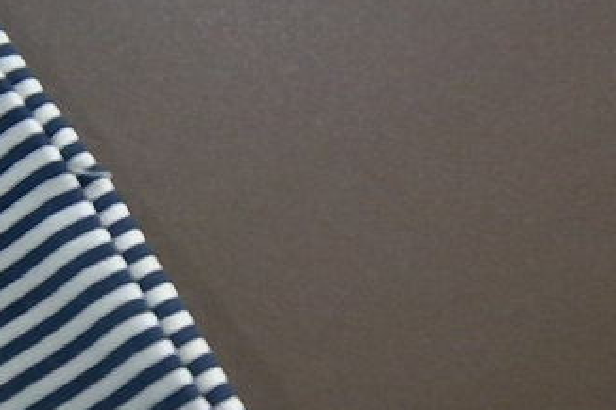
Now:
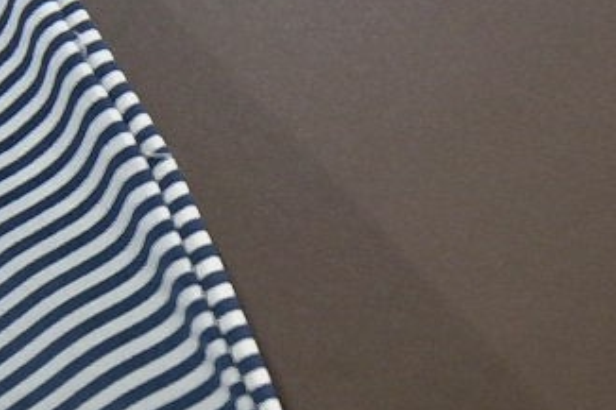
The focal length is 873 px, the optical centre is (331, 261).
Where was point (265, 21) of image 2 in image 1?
[173, 14]
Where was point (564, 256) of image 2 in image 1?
[522, 289]
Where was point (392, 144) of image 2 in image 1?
[320, 158]
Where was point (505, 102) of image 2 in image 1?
[453, 110]
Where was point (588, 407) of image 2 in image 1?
out of view
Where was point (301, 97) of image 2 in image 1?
[214, 102]
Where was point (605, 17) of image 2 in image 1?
[567, 14]
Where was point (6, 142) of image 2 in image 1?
out of view
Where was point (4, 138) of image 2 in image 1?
out of view
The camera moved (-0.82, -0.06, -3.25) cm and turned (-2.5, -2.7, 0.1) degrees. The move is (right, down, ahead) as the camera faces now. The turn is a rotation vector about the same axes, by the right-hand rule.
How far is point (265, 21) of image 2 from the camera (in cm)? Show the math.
In image 1: (173, 14)
Lens distortion: small
Without the rotation = (173, 14) rotated by (2.5, 2.7, -0.1) degrees = (213, -25)
Shift in x = 213 - 265 = -52 px
Pixels from centre = 213 - 331 = -118 px
Depth = (focal length · move right - pixels from centre · move ahead) / shift = (873 · (-0.82) - (-118) · (-3.25)) / (-52) = (-715.86 - 383.5) / (-52) = -1099.36 / (-52) = 21.1 cm
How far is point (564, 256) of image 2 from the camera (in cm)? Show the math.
In image 1: (522, 289)
Lens distortion: small
Without the rotation = (522, 289) rotated by (2.5, 2.7, -0.1) degrees = (566, 251)
Shift in y = 251 - 256 = -5 px, too small to triangulate
Depth by eye ≈ 19.7 cm
